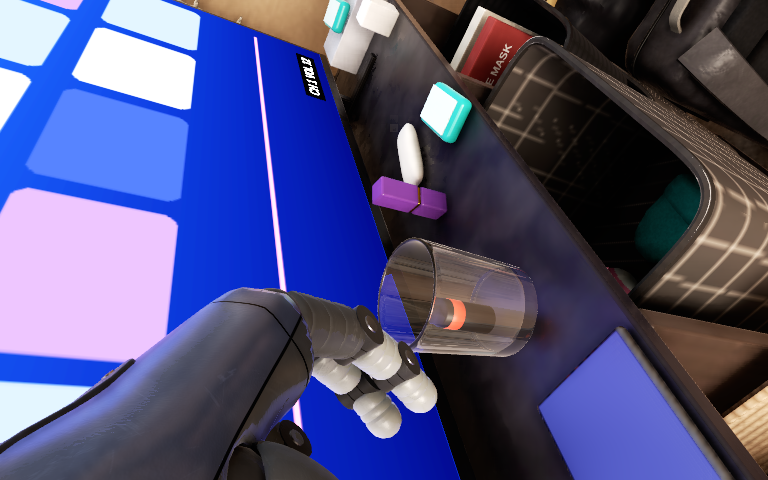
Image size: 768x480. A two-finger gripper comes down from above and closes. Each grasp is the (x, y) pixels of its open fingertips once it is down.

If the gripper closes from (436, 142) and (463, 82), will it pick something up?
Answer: Yes

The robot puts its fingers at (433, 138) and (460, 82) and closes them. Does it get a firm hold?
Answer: Yes

